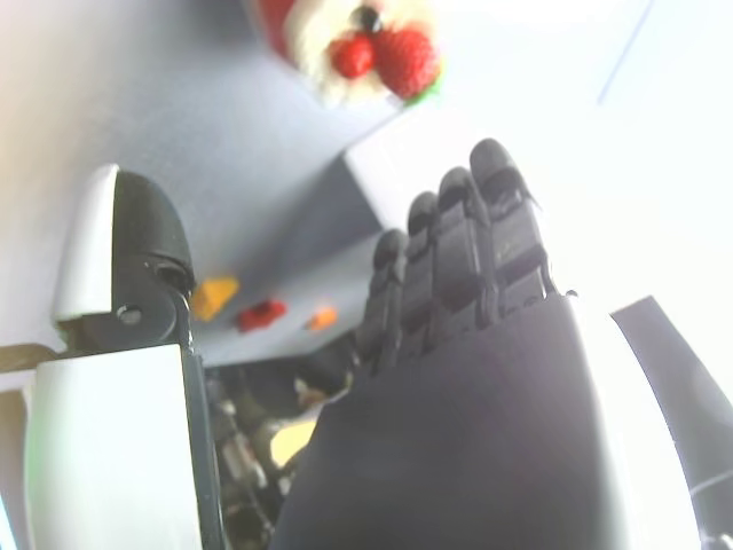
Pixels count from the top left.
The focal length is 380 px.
What distance is point [23, 40] from the camera at? about 12 centimetres
Along the camera's depth axis, how much farther is point [401, 140] than point [48, 75]? about 12 centimetres
Which is closer: point [397, 188], point [49, 28]? point [49, 28]
Estimate depth: point [344, 57]. about 12 centimetres
So how far away from us is point [486, 92] in this picture? about 24 centimetres
dist point [486, 92] to point [49, 28]? about 21 centimetres
What is the Euclidean distance between point [23, 40] and point [397, 188]? about 18 centimetres
